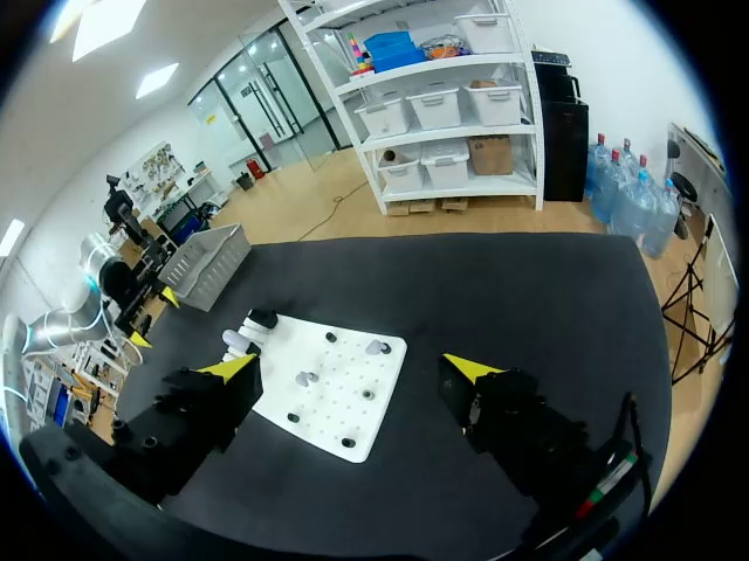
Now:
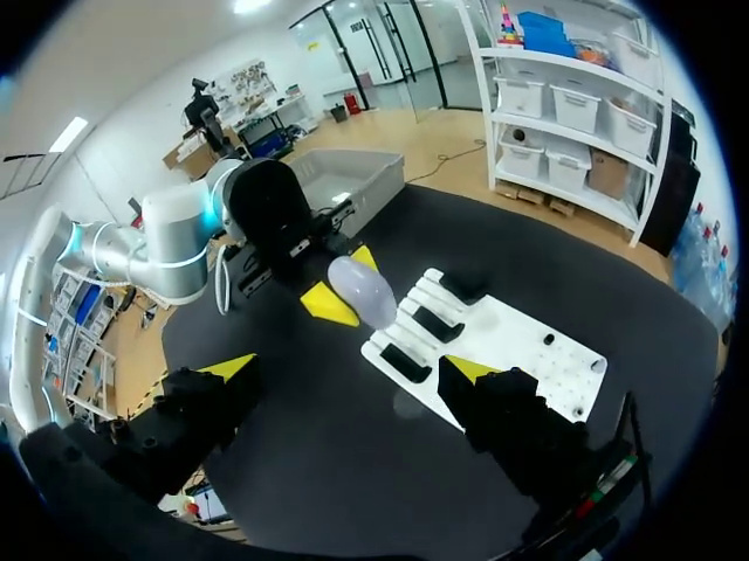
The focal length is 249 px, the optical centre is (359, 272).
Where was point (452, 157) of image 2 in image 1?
[346, 196]
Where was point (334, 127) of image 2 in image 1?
[243, 196]
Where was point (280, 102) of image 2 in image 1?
[190, 182]
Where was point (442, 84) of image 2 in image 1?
[331, 128]
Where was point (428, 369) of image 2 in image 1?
hidden
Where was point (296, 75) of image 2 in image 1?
[201, 151]
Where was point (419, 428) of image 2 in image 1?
[249, 425]
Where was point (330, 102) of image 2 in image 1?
[236, 171]
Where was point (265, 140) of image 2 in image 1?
[182, 224]
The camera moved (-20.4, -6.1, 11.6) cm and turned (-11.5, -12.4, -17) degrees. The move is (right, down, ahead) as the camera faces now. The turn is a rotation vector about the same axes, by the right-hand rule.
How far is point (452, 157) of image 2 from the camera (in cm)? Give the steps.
Match in image 1: (346, 196)
Lens distortion: too large to triangulate
Depth by eye ≈ 192.6 cm
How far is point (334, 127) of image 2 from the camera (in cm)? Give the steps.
Match in image 1: (243, 196)
Lens distortion: too large to triangulate
Depth by eye ≈ 358.9 cm
